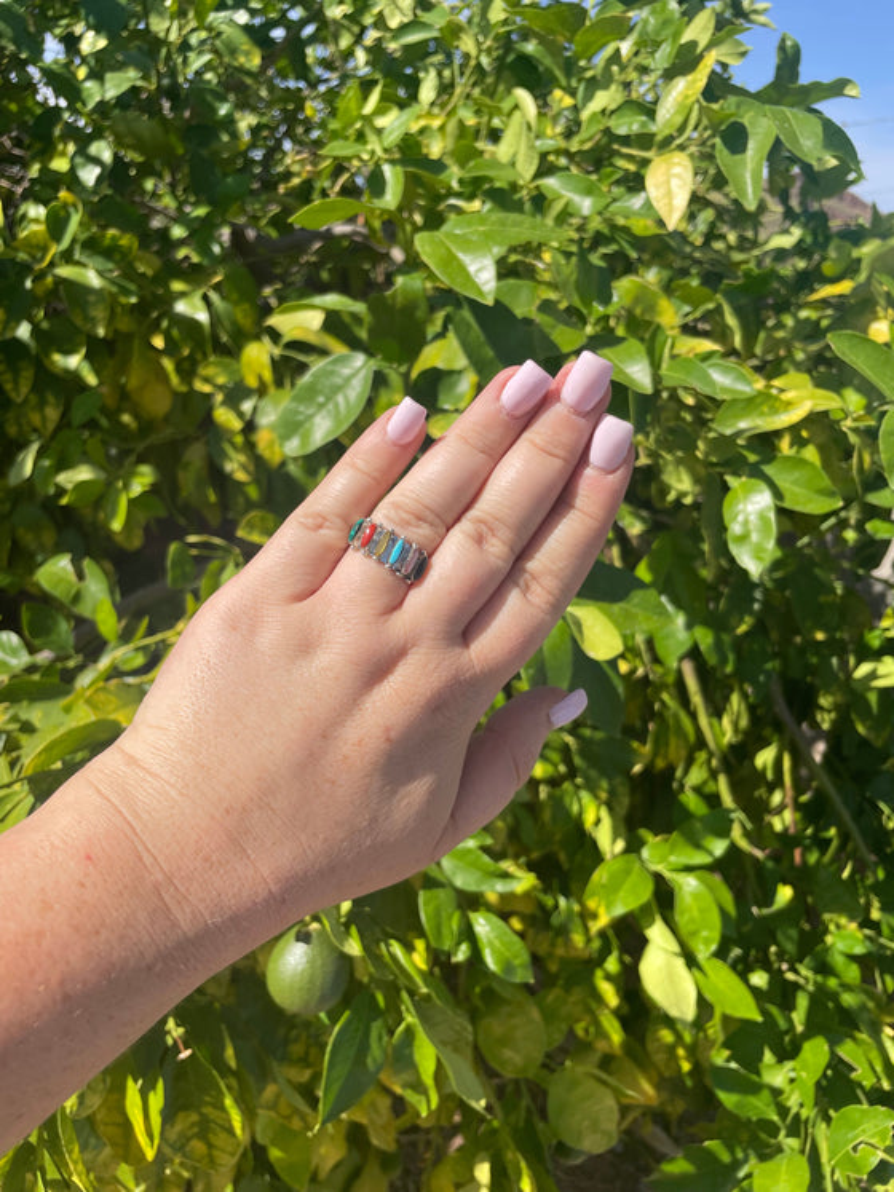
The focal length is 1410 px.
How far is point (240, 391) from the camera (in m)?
1.050
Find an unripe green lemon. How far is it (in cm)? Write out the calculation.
Pixel: (307, 972)
Opposite edges: (300, 931), (312, 1014)
Span in pixels = sqrt((312 - 300)^2 + (1014 - 931)^2) = 84 px
Real span ≈ 5.1 cm
Depth = focal length * real span / span in pixels = 1410 * 5.1 / 84 = 85.6 cm
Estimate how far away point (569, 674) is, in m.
0.844
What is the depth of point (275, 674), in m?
0.692
